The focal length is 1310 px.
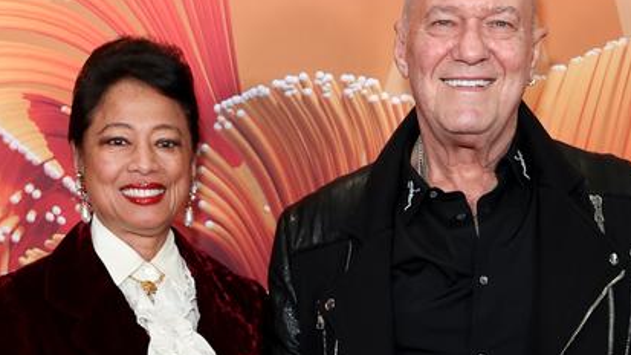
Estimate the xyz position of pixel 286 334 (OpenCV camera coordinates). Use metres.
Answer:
(-0.06, 0.30, 2.54)

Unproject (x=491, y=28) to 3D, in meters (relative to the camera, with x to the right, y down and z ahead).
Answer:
(0.31, -0.26, 2.34)

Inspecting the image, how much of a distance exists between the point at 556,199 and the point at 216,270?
2.61 feet

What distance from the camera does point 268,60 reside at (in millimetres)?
3241

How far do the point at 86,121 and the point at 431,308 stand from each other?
0.83 metres

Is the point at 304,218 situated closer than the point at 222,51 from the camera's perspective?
Yes

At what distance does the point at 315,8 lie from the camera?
10.5ft

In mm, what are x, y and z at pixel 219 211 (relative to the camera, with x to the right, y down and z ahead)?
(-240, 86, 3270)

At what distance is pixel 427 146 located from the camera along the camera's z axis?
8.09 ft

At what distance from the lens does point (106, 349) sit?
2514 mm

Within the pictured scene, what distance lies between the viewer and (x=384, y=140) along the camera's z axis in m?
3.16

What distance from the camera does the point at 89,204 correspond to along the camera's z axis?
2720 mm

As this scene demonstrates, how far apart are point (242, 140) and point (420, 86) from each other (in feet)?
3.18

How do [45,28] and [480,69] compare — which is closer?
[480,69]

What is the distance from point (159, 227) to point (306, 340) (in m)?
0.39

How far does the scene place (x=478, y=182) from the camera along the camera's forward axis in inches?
94.9

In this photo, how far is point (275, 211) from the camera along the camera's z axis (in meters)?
3.24

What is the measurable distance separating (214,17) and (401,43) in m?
0.90

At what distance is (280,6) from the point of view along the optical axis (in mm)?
3224

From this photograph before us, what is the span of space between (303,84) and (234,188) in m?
0.31

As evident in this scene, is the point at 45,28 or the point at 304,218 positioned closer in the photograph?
the point at 304,218
